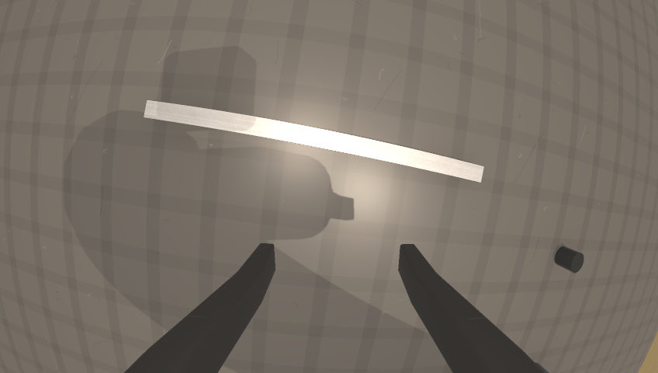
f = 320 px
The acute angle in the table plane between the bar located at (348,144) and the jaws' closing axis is 11°.
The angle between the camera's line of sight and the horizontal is 81°.
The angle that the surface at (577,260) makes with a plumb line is 89°.
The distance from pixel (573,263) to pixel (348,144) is 8.1 inches.
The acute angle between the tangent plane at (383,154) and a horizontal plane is 0°.
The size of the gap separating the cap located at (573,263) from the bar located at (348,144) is 4.5 inches.
